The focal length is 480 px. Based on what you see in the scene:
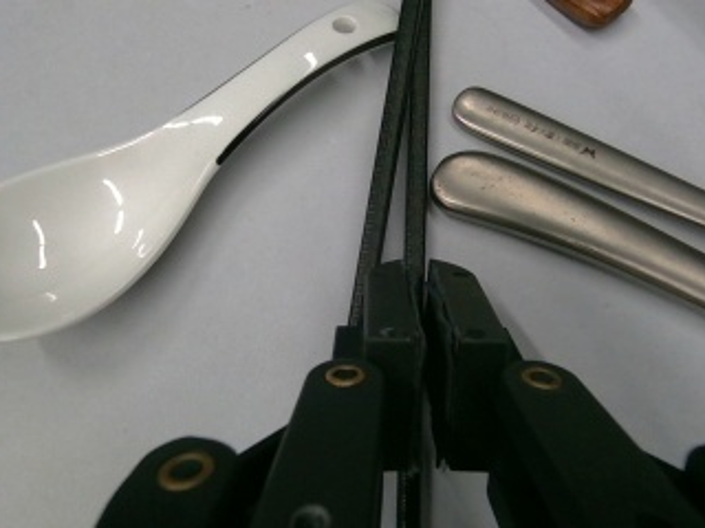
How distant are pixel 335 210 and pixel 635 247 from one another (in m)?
0.071

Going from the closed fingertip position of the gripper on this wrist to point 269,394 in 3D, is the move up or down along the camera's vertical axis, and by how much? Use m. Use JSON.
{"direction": "down", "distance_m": 0.021}

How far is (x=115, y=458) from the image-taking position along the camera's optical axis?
10.7cm

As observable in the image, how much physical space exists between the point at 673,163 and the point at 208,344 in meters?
0.123

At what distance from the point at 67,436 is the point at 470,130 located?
0.399ft

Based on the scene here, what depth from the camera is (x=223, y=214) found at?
12.4 cm

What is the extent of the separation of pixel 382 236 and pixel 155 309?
0.058 meters

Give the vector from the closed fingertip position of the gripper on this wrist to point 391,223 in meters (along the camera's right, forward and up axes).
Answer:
(-0.003, 0.004, 0.019)

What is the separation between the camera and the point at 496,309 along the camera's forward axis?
0.359 ft

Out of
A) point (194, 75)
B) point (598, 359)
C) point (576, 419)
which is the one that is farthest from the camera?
point (194, 75)

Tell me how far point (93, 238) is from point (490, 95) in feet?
0.344

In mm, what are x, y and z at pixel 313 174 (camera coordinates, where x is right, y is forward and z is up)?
(-10, 125, 23)

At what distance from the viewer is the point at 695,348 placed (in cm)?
10.2

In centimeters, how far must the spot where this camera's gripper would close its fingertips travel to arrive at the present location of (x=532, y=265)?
3.1

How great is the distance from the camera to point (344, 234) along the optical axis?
4.68 inches

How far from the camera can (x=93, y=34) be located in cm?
14.8

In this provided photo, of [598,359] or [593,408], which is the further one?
[598,359]

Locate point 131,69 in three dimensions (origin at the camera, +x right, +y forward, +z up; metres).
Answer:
(-0.065, 0.142, 0.057)

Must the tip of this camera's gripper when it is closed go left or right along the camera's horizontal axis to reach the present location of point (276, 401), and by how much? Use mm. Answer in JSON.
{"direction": "left", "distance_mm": 29}

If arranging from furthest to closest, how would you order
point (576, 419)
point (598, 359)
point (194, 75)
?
point (194, 75) → point (598, 359) → point (576, 419)

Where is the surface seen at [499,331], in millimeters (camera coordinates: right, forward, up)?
(23, 74, -11)

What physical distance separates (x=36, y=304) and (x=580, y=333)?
12.0 cm

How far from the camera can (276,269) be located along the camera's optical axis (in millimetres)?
118

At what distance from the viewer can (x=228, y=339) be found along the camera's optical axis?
0.372 ft

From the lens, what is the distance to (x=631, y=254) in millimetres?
106

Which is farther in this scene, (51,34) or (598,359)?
(51,34)
